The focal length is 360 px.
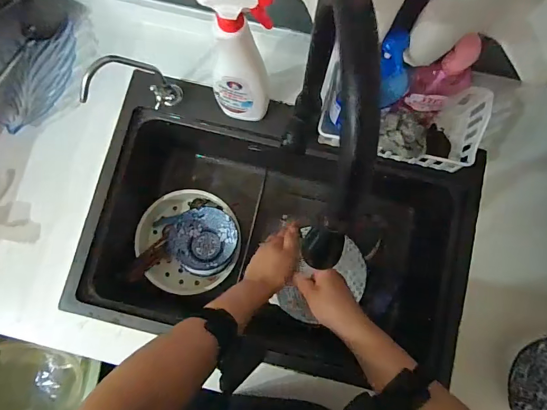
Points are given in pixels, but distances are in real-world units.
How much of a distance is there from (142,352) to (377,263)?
0.580 m

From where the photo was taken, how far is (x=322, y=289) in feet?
1.584

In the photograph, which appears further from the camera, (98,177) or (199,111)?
(199,111)

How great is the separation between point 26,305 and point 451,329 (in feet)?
2.467

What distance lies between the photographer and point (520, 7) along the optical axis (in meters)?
0.398

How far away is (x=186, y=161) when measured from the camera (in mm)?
831

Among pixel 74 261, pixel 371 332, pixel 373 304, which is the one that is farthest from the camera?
pixel 373 304

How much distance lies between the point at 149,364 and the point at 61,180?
0.435m

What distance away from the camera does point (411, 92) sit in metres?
0.541

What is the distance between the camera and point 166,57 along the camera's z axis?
2.344 feet

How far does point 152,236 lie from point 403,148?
56.7 centimetres

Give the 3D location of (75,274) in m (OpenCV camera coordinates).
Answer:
(-0.356, 0.125, 0.644)

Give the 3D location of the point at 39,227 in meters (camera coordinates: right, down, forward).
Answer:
(-0.429, 0.042, 0.659)

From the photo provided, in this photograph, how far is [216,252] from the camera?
0.727 m

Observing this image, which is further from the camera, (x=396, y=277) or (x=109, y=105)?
(x=396, y=277)

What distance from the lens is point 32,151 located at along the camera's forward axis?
0.667 m

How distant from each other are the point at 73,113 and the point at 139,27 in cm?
20.6

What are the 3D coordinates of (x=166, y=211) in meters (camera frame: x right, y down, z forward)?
(-0.252, 0.015, 0.839)

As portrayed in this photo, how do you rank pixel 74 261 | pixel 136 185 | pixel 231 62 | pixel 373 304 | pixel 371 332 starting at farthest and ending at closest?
pixel 373 304 → pixel 136 185 → pixel 74 261 → pixel 231 62 → pixel 371 332

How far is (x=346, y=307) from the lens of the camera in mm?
470

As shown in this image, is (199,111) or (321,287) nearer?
(321,287)

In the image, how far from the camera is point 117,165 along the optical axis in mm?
682

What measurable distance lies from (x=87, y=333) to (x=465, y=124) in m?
0.754
